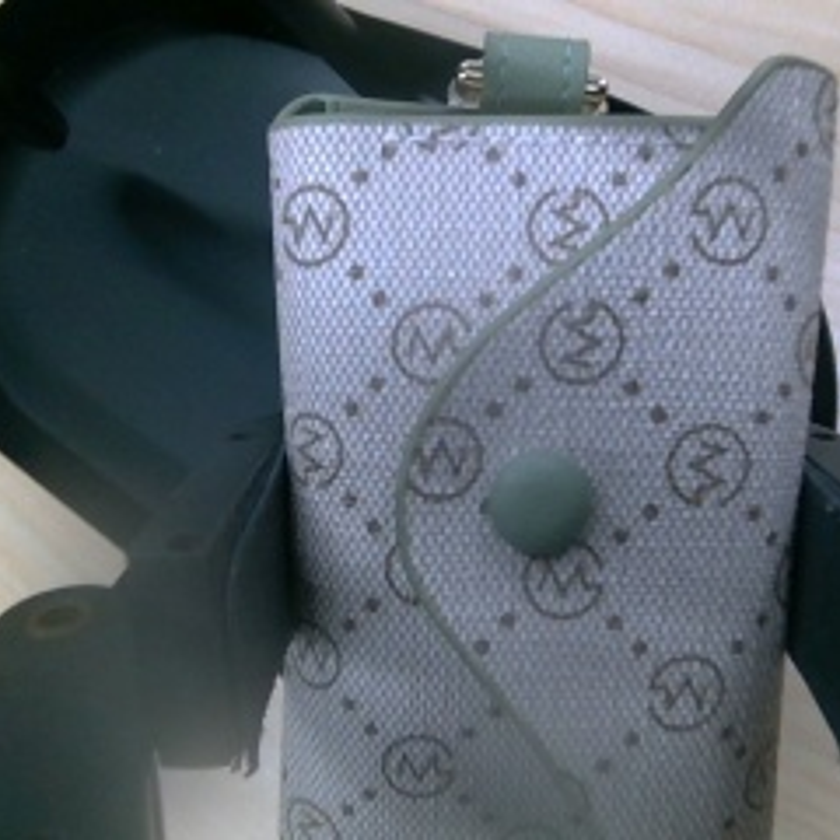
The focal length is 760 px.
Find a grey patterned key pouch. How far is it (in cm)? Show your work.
Location: (551, 474)
Opposite edges: (288, 439), (806, 439)
Span in the image = 806 − 288 = 518 px
Real span ≈ 5.3 cm
Depth = focal length × real span ÷ span in the image = 760 × 5.3 ÷ 518 = 7.8 cm
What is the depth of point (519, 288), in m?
0.07
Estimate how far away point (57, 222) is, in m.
0.26
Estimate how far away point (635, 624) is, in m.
0.08
